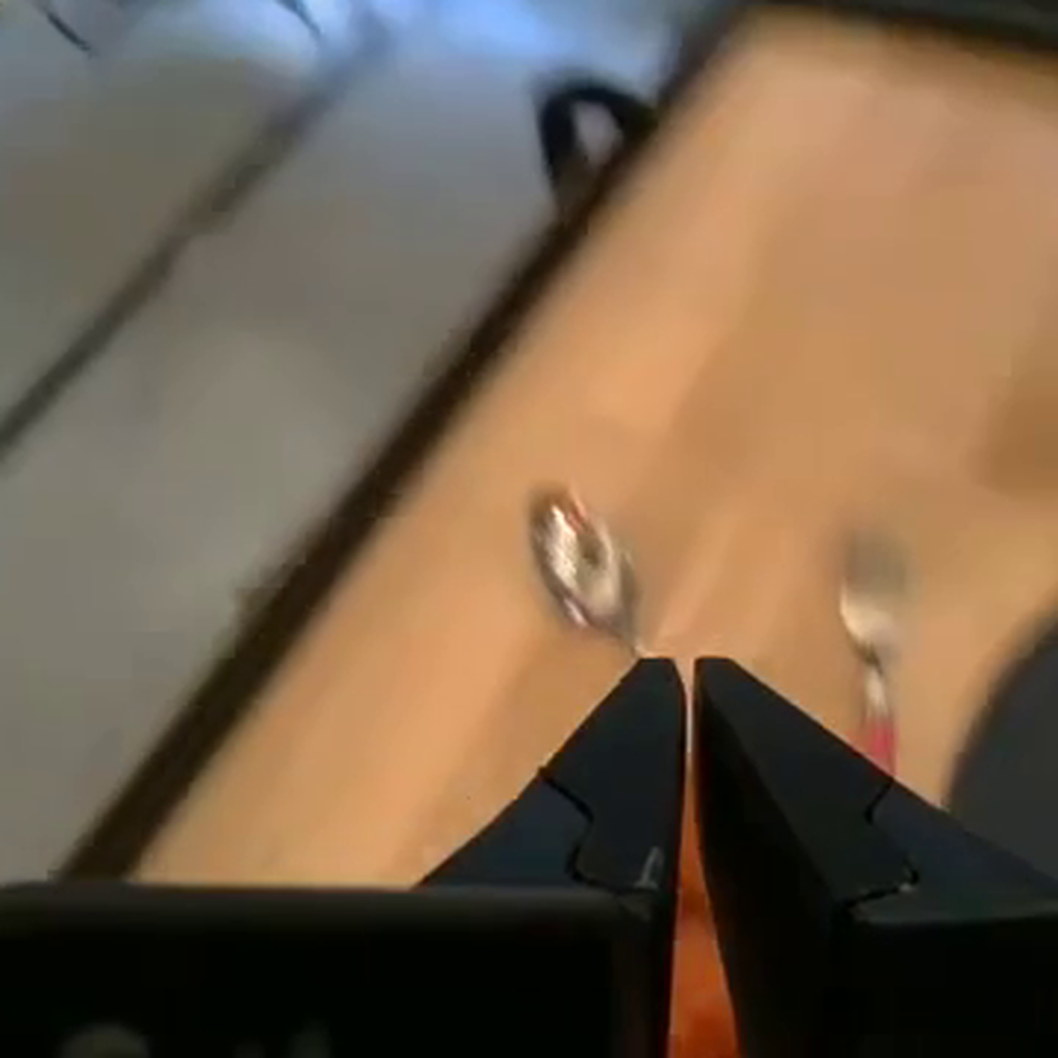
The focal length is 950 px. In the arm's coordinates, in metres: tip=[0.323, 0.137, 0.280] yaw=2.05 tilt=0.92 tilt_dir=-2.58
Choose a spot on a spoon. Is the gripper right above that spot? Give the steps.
Spoon: pixel (577, 559)
Where the gripper would land: (682, 1000)
Gap right in the image ≈ -0.039 m
Gap up in the image ≈ 0.188 m
Image right, in the arm's axes = (cos(yaw), sin(yaw)) = (cos(2.05), sin(2.05)) = (-0.461, 0.887)
Image up, in the arm's axes = (-sin(yaw), cos(yaw)) = (-0.887, -0.461)
Move = gap right × image right + gap up × image up = -0.039 × (-0.461, 0.887) + 0.188 × (-0.887, -0.461) = (-0.149, -0.121) m
Goal = tip + move = (0.323, 0.137) + (-0.149, -0.121) = (0.174, 0.016) m
Distance to move = √((-0.149)² + (-0.121)²) = 0.192 m
Lined up (within 0.02 m)? 0.192 ≥ 0.02, so no
